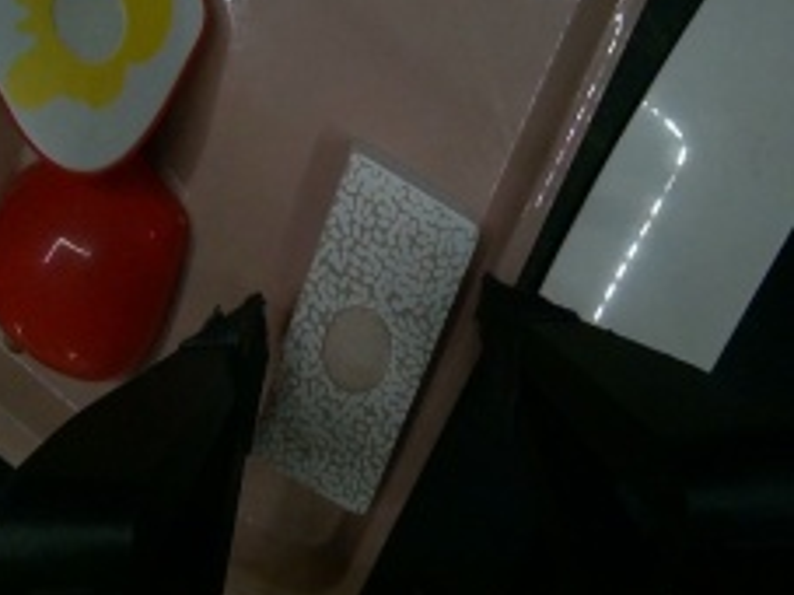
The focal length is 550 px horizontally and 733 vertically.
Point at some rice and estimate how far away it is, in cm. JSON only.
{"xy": [376, 334], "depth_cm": 15.7}
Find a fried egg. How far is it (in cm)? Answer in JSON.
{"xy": [89, 5], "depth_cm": 14.5}
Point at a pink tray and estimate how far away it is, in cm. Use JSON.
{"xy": [529, 47], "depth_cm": 16.2}
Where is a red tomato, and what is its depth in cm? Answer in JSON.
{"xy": [85, 267], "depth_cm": 15.5}
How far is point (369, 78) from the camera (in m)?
0.17
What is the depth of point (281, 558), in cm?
19.0
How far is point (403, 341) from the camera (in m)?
0.16
